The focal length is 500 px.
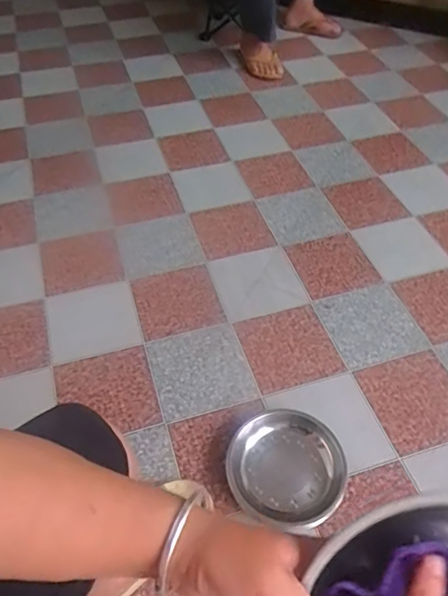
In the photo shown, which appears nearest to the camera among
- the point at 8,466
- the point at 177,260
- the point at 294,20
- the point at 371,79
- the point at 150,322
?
the point at 8,466

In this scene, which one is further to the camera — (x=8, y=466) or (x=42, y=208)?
(x=42, y=208)

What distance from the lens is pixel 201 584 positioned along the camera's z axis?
0.296 meters

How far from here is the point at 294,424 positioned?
861 mm

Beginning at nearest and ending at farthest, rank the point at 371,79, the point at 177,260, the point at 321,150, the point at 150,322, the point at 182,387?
the point at 182,387, the point at 150,322, the point at 177,260, the point at 321,150, the point at 371,79

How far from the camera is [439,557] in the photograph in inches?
12.22

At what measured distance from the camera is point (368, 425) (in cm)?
91.4

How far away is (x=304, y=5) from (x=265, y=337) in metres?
1.426

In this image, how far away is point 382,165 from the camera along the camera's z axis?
1.387 m

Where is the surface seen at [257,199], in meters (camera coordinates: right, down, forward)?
(0.087, -0.259, 1.301)

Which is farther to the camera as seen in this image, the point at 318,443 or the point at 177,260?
the point at 177,260

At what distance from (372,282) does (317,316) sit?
0.172 metres

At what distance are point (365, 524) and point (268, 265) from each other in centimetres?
89.5

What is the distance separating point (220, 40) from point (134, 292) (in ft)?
3.610

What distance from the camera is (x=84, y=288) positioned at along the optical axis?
114.2 cm

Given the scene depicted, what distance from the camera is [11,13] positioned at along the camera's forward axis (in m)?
1.982

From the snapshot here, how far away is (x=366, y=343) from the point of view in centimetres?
103.0

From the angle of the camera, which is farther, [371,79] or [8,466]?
[371,79]

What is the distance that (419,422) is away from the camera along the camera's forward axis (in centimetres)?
92.4

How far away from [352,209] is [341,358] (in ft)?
1.530

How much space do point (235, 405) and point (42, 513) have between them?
65.9 cm

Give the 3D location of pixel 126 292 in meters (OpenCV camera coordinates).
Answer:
(-0.225, -0.012, 1.138)

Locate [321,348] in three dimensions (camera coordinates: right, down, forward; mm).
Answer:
(200, 104, 1020)
